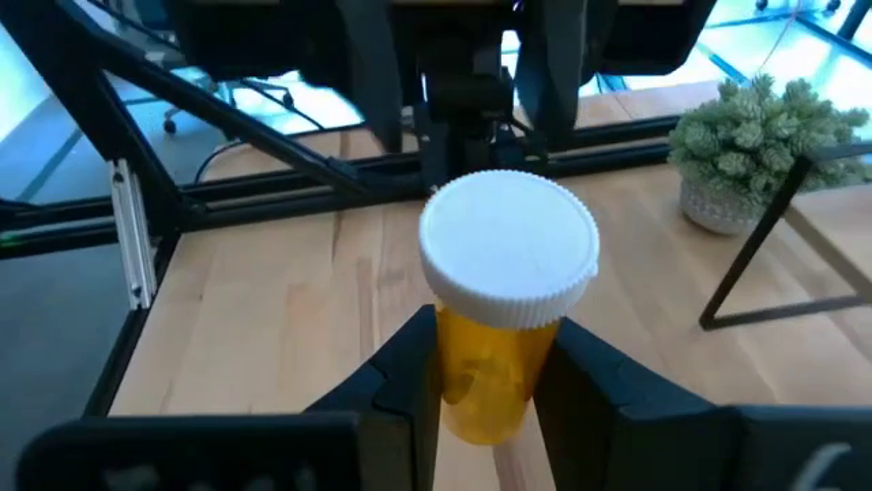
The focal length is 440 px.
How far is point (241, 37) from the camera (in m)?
0.15
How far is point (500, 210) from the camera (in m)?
0.07
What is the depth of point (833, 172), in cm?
35.9
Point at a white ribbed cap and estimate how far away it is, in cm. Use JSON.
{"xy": [507, 231], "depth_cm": 6.4}
